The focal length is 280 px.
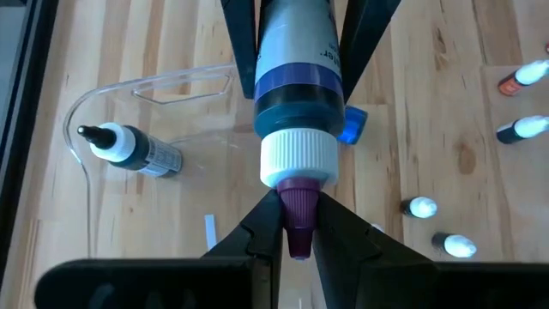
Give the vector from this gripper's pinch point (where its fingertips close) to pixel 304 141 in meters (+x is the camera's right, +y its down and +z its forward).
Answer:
(-0.001, -0.024, -0.017)

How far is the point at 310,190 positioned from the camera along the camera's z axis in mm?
92

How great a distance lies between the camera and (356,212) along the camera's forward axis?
0.892ft

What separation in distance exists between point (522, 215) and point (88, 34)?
0.52 metres

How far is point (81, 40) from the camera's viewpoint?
340mm

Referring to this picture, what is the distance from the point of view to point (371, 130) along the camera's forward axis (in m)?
0.29

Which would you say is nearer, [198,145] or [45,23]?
[198,145]

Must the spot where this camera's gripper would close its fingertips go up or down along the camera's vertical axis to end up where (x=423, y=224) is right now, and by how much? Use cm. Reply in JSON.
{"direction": "down", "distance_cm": 4.5}

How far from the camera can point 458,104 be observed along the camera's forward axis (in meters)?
0.28

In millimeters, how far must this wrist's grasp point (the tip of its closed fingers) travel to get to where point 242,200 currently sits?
181

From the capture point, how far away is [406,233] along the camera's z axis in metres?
0.26

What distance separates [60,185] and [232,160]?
0.639 feet

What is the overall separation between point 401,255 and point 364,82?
26.7cm

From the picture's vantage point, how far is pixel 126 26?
339mm

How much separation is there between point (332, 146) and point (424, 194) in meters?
0.22

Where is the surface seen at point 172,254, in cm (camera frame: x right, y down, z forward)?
(-10.4, 9.8, 27.8)

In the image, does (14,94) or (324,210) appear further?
(14,94)

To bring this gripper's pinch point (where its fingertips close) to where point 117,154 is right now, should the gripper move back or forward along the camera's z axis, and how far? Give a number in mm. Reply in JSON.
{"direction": "forward", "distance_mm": 96}

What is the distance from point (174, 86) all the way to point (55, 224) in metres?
0.20

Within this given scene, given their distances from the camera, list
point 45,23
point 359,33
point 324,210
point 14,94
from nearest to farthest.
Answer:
1. point 324,210
2. point 359,33
3. point 14,94
4. point 45,23

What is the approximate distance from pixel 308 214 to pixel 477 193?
255mm

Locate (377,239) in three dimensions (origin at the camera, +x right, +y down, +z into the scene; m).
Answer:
(0.025, 0.020, 0.067)

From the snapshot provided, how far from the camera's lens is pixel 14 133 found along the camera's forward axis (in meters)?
0.31

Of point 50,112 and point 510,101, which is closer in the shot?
point 510,101

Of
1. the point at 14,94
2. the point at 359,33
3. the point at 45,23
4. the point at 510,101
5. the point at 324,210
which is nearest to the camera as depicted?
the point at 324,210

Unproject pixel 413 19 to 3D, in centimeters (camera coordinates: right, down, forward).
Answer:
(15.3, -15.5, 30.8)

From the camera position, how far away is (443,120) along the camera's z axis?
0.28 metres
